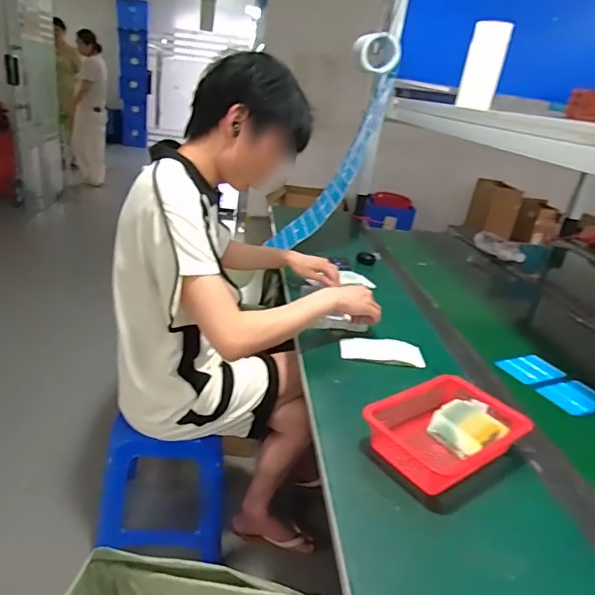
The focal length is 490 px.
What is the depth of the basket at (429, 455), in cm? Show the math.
Opposite edges: (362, 412), (533, 427)
Actual size ≈ 26.4 cm
Size in pixels = sqrt((533 - 362)^2 + (427 - 412)^2) = 172 px
Depth = focal length * actual size / size in pixels = 490 * 26.4 / 172 = 75.2 cm
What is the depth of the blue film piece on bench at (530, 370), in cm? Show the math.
Opposite edges: (495, 363), (565, 375)
Actual size ≈ 15.1 cm
Size in pixels = sqrt((565 - 495)^2 + (375 - 363)^2) = 71 px
Depth = focal length * actual size / size in pixels = 490 * 15.1 / 71 = 104.2 cm
